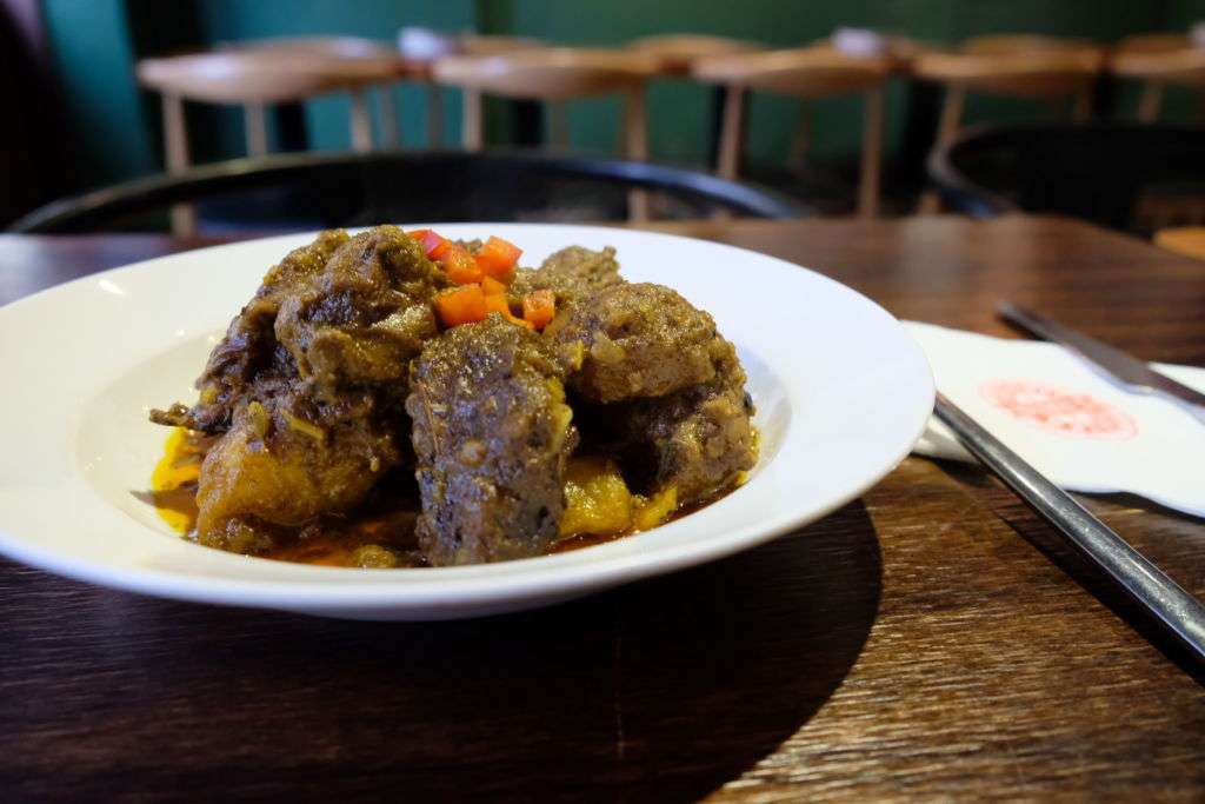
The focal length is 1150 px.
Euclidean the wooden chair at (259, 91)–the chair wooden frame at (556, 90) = 60 centimetres.
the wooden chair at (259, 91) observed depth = 225 centimetres.
